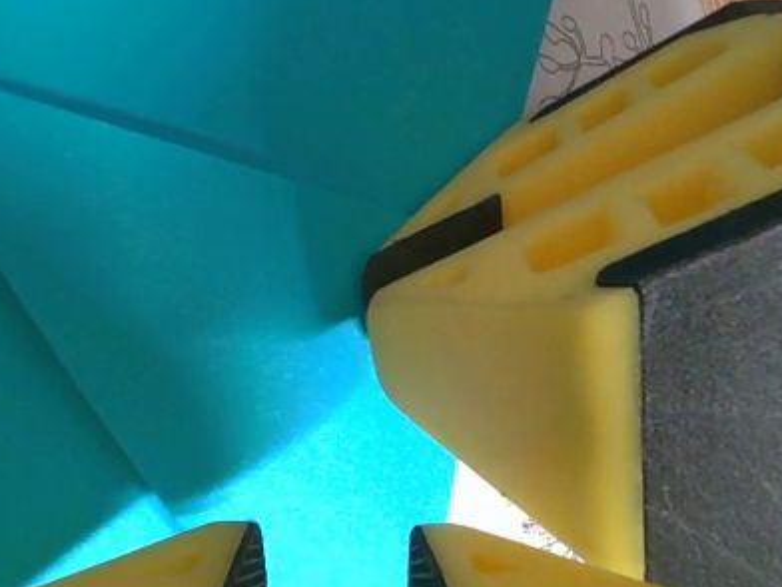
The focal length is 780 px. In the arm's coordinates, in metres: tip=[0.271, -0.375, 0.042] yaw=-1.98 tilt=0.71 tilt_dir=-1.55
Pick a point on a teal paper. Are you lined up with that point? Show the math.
Teal paper: at (156, 46)
Going straight down, the gripper lands at: (245, 495)
Offset right in the picture ≈ -0.010 m
Offset up in the picture ≈ 0.061 m
Picture right, in the arm's axes = (cos(yaw), sin(yaw)) = (cos(-1.98), sin(-1.98)) = (-0.398, -0.917)
Picture up, in the arm's axes = (-sin(yaw), cos(yaw)) = (0.917, -0.398)
Move = offset right * picture right + offset up * picture up = -0.010 * (-0.398, -0.917) + 0.061 * (0.917, -0.398) = (0.060, -0.015) m
New position = tip + move = (0.271, -0.375) + (0.060, -0.015) = (0.331, -0.390) m
Distance to move = sqrt(0.060^2 + (-0.015)^2) = 0.062 m
Lined up (within 0.02 m)? 0.062 >= 0.02, so no
